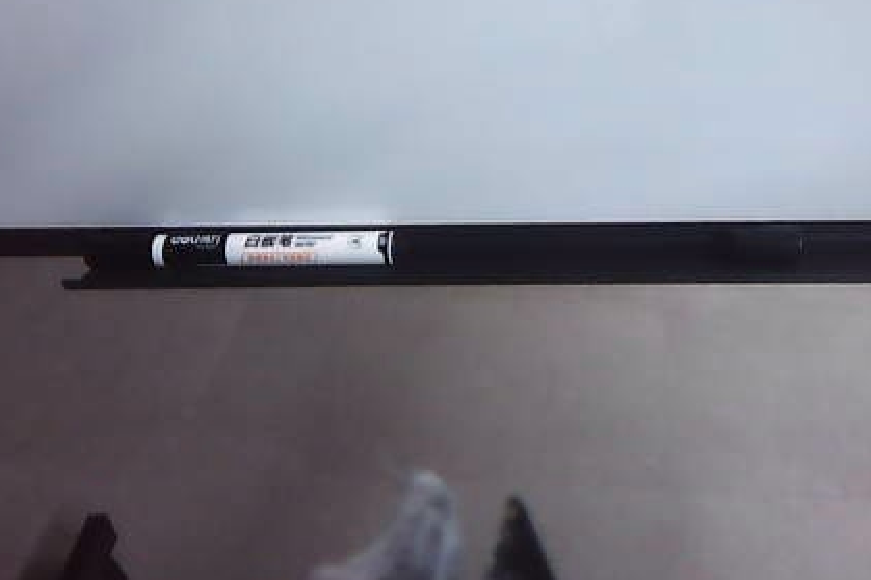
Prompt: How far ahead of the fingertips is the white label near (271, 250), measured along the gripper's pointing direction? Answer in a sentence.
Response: Depth-wise, along the approach, the white label near (271, 250) lies in front of the fingers by 0.285 m.

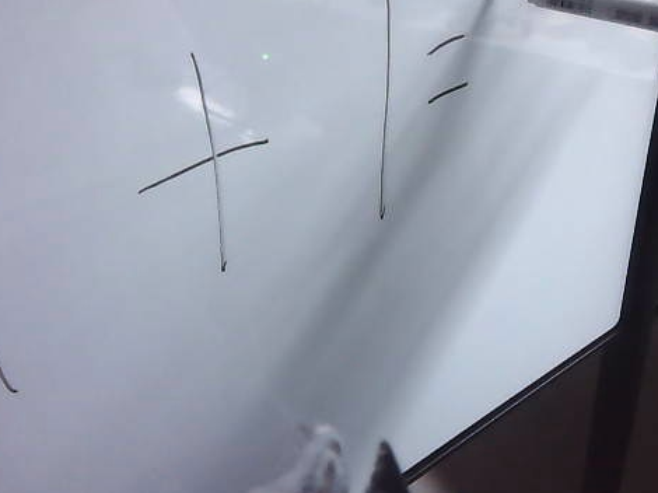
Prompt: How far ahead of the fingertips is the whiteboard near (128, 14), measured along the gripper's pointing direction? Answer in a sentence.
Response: Depth-wise, along the approach, the whiteboard near (128, 14) lies in front of the fingers by 0.183 m.

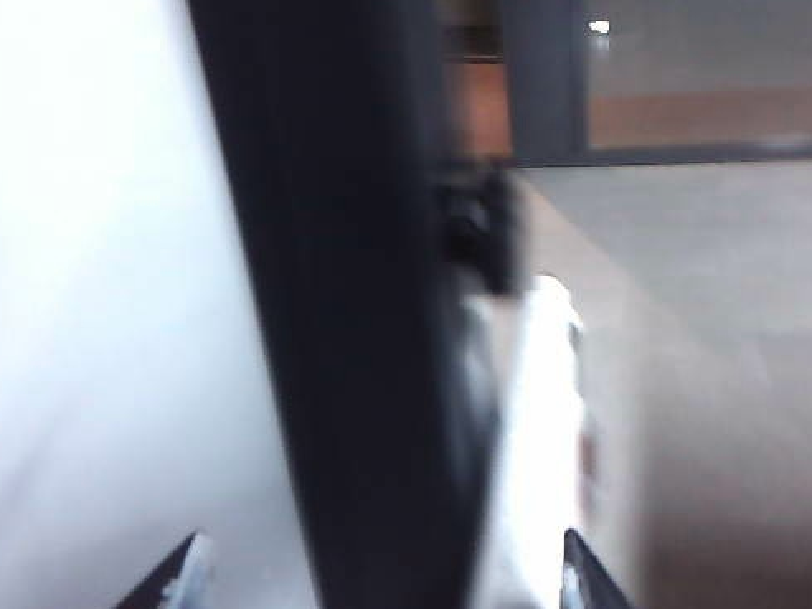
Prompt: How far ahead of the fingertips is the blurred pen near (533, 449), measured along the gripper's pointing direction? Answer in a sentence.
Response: Depth-wise, along the approach, the blurred pen near (533, 449) lies in front of the fingers by 0.039 m.

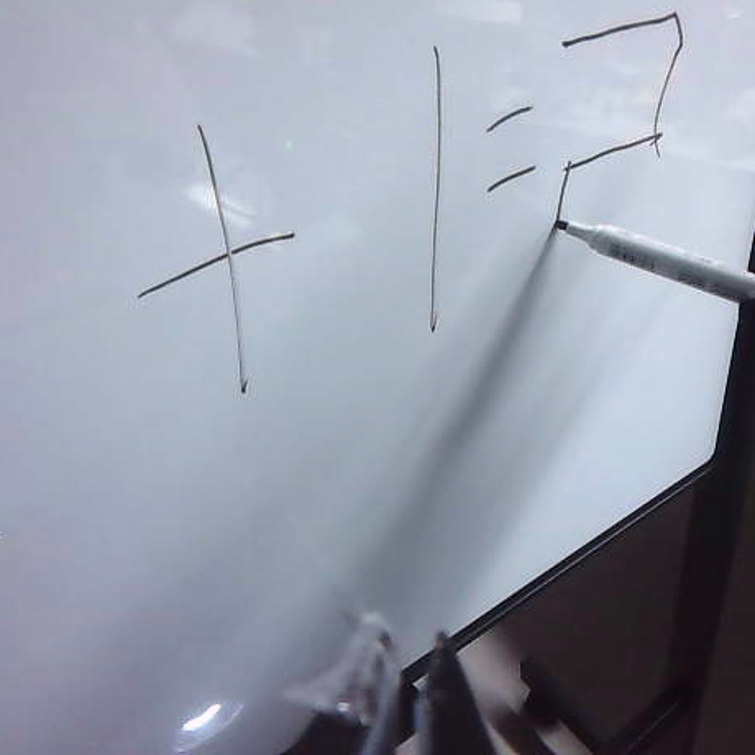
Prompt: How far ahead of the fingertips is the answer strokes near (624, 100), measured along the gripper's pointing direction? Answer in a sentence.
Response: Depth-wise, along the approach, the answer strokes near (624, 100) lies in front of the fingers by 0.337 m.

